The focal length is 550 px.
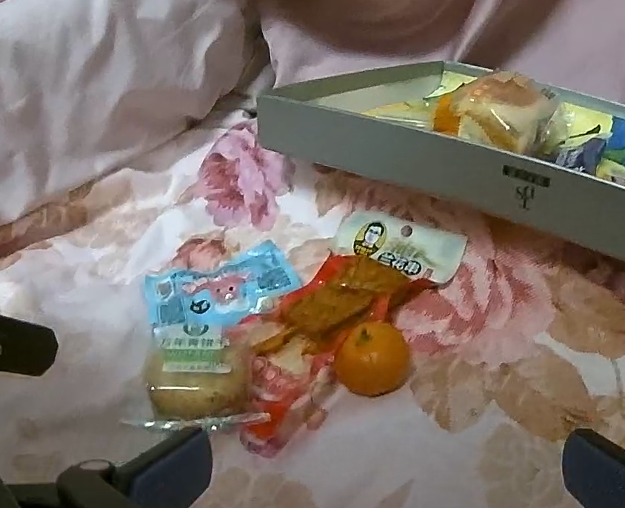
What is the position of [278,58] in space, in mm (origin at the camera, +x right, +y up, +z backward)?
(-35, 181, -487)

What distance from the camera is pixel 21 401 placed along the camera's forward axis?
0.23 m

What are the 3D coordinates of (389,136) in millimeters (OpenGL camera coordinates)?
(39, 61, -279)

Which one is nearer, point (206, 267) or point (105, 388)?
point (105, 388)

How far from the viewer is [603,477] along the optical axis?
3.64 inches

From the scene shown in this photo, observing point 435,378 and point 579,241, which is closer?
point 579,241

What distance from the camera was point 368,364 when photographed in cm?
24.5

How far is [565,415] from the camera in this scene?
22.7cm

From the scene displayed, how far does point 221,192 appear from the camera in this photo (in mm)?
392

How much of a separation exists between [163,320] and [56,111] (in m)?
0.20

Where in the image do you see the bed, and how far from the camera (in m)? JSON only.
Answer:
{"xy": [529, 416], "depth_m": 0.229}

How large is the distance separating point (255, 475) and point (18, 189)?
275 mm

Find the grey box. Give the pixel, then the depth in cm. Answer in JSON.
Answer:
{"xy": [455, 172], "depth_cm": 26.1}

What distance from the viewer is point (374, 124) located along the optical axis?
28.2 centimetres

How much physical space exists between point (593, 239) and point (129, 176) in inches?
13.83

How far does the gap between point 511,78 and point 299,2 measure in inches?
9.85

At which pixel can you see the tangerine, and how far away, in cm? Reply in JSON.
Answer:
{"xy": [372, 358], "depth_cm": 24.5}

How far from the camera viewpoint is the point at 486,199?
0.26 metres

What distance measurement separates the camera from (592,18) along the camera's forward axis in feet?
1.60

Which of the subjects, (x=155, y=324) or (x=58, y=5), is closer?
(x=155, y=324)
